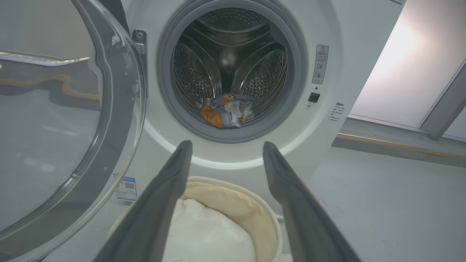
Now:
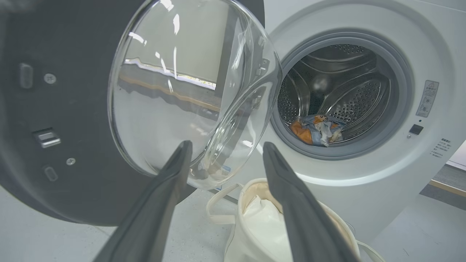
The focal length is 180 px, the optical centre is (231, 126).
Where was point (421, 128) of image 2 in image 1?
[318, 95]
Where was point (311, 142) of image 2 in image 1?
[222, 125]
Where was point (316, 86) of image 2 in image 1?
[224, 61]
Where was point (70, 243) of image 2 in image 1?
out of view
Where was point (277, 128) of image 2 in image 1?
[179, 117]
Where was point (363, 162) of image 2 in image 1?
[273, 137]
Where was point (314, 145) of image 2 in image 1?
[226, 128]
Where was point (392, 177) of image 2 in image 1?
[300, 146]
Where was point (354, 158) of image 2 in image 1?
[265, 135]
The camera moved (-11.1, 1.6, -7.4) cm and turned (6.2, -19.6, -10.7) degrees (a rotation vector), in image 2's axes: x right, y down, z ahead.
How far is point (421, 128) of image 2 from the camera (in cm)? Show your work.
Match in image 1: (318, 95)
Lens distortion: too large to triangulate
Depth by eye ≈ 41.6 cm
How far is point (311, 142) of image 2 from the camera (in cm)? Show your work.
Match in image 1: (222, 125)
Lens distortion: small
Corrected for the turn = (222, 125) rotated by (-6.2, 19.6, 10.7) degrees = (283, 149)
Shift in x = 283 − 311 = -28 px
Pixels from centre = 283 − 231 = 52 px
Depth = (focal length × move right − pixels from centre × move ahead) / shift = (180 × (-11.1) − 52 × (-7.4)) / (-28) = (-1998 − (-384.8)) / (-28) = -1613.2 / (-28) = 57.6 cm
